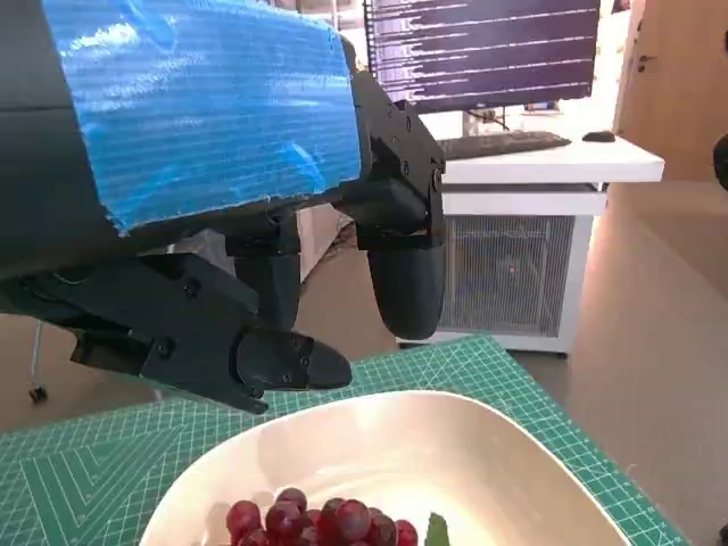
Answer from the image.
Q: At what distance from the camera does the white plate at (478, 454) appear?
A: Looks like 12.2 in.
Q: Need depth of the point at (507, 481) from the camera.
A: About 11.5 in.
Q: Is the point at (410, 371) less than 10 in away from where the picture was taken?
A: no
